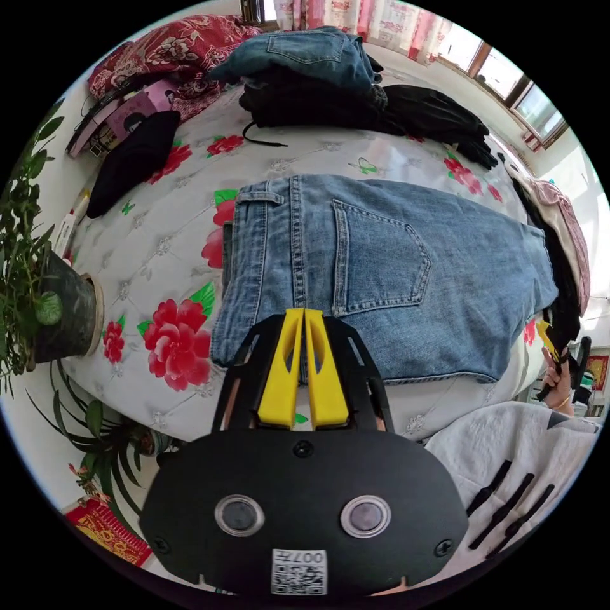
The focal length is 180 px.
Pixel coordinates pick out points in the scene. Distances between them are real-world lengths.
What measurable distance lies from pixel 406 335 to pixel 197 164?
0.481 m

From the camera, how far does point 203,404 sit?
0.662ft

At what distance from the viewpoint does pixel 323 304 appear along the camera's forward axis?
0.632 ft

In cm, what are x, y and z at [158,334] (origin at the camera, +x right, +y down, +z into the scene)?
(-22.7, 3.7, 21.5)

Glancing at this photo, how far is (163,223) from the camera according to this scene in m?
0.236

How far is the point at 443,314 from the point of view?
0.211 m

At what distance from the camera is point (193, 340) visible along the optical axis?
216mm

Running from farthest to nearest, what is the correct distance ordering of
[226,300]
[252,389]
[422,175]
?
[422,175]
[226,300]
[252,389]

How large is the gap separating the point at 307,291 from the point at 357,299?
57mm

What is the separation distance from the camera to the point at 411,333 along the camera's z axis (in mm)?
195

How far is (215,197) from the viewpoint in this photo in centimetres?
24.3

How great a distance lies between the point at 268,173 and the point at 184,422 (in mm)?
420

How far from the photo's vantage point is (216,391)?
0.206 meters

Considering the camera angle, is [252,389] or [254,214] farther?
[254,214]

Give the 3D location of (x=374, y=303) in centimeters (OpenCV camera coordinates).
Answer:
(7.8, -0.8, 19.7)

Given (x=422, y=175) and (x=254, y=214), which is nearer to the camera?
(x=254, y=214)

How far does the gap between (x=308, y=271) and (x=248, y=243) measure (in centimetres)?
7.9

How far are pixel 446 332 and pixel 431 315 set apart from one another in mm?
36

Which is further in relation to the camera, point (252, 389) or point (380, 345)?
point (380, 345)

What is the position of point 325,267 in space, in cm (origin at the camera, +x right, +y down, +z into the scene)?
(2.0, -4.7, 19.1)

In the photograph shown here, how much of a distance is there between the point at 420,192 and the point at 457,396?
0.342 meters

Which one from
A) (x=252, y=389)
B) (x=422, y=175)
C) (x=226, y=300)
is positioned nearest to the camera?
(x=252, y=389)

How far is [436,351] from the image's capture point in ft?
0.628
